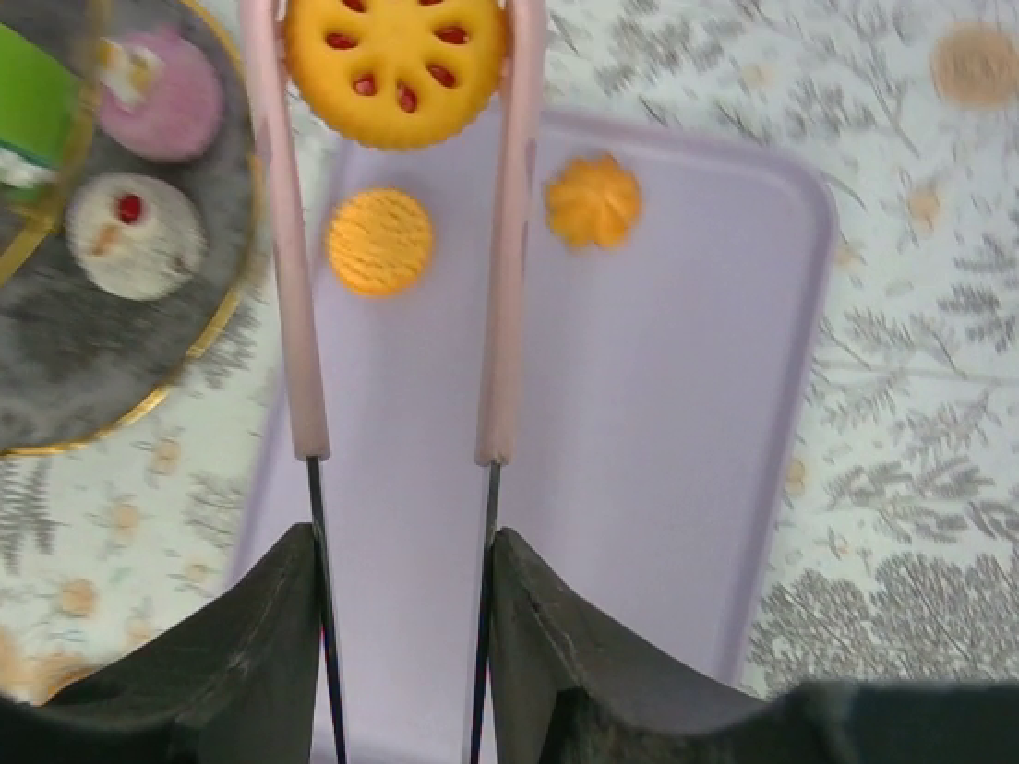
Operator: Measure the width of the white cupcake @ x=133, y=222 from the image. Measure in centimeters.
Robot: 5.9 cm, roughly.
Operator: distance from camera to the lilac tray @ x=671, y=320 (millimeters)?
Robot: Roughly 350 mm.
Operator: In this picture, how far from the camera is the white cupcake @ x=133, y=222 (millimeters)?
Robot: Approximately 349 mm.
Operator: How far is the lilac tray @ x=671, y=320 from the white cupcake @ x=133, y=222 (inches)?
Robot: It's about 9.4 in.
